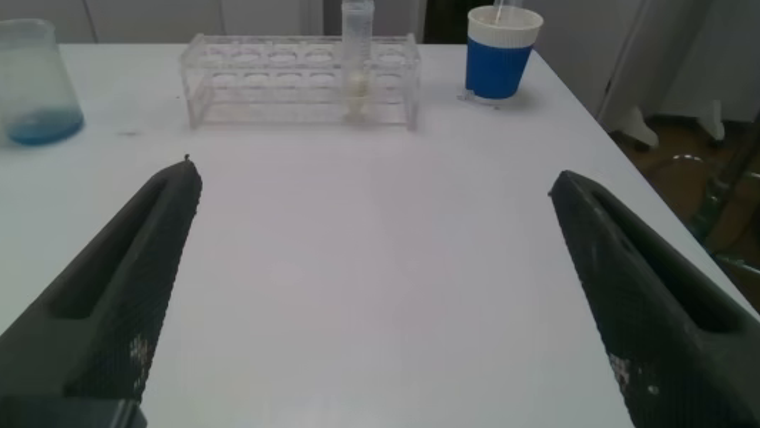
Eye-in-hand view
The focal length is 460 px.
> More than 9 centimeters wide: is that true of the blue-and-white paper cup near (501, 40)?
no
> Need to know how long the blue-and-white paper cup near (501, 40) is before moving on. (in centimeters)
9.5 centimeters
